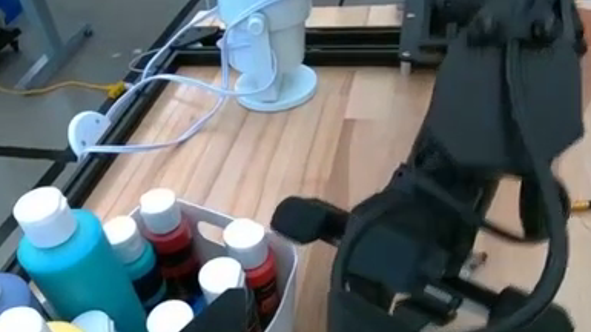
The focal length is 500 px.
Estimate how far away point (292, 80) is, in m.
0.606
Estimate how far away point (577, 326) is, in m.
0.345
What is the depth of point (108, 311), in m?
0.303
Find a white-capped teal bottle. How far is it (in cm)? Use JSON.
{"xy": [66, 257], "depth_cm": 27.1}
